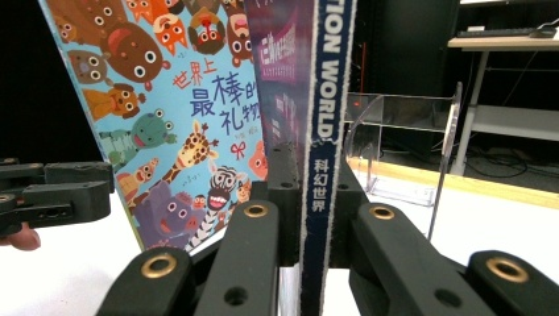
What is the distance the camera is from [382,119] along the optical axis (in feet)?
1.188

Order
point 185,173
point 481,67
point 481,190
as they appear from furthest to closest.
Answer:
point 481,67 → point 481,190 → point 185,173

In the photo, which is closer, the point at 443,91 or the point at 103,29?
the point at 103,29

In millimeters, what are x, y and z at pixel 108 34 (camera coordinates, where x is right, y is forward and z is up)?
(-128, 213, 92)

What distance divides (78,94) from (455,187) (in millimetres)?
432

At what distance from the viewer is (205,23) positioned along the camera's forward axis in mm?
270

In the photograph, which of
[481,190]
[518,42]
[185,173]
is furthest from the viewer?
[518,42]

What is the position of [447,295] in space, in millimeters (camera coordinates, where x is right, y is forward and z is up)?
(29, 49, -24)

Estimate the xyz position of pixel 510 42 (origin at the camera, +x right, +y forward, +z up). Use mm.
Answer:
(914, 1120, 454)

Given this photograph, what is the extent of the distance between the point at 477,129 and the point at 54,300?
1885 mm

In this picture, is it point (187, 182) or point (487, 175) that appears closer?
point (187, 182)

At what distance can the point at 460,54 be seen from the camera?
144.5 cm

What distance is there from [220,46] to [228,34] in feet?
0.052

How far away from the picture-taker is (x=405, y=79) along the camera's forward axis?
158.7cm

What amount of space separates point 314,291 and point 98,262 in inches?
12.21

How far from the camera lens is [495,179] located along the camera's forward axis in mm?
1609

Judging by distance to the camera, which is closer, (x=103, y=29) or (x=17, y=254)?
(x=103, y=29)

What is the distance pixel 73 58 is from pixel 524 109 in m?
1.891

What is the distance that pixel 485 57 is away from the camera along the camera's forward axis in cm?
142.5

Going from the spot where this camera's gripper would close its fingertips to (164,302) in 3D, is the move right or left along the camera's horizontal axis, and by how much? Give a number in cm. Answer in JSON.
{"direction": "left", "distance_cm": 2.8}

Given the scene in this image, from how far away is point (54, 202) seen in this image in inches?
4.98

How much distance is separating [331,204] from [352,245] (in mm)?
23

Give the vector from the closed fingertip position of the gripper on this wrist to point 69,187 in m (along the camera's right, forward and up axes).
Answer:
(-0.105, 0.018, -0.007)

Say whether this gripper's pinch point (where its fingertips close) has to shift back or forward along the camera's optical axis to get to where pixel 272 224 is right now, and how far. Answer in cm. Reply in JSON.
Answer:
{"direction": "back", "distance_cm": 4.5}

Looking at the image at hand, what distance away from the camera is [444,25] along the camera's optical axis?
132.1 centimetres

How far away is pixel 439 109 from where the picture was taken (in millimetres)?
328

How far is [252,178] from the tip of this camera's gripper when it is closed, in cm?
24.6
